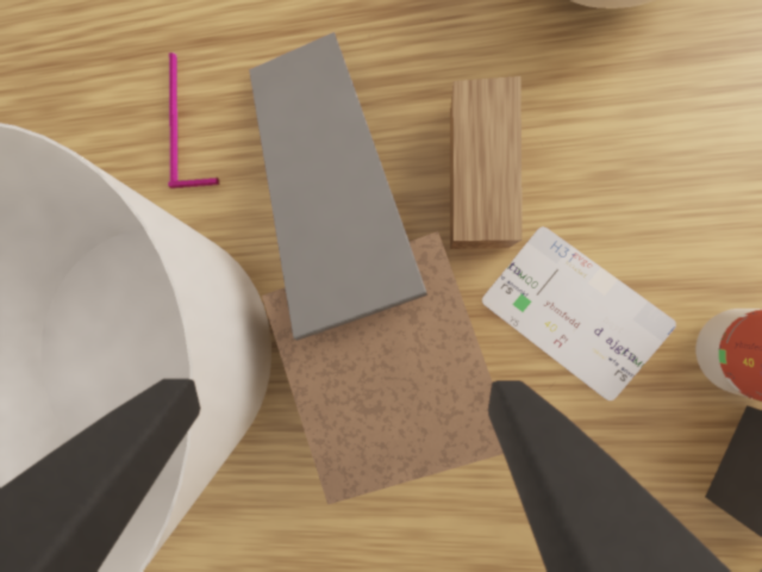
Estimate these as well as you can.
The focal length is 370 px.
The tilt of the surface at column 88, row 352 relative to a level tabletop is 0 deg.
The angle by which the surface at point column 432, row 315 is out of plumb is 90 deg.
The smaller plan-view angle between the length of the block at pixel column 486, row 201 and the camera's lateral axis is 90 deg.
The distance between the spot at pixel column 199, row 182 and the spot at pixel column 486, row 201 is 17.2 centimeters.
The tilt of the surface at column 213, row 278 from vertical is 11 deg.
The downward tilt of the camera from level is 82 deg.
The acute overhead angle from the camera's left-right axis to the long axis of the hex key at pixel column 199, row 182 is 88 deg.
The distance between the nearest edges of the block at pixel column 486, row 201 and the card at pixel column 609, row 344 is 0.6 centimeters.
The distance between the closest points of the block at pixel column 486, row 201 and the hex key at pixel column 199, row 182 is 14.2 centimeters.
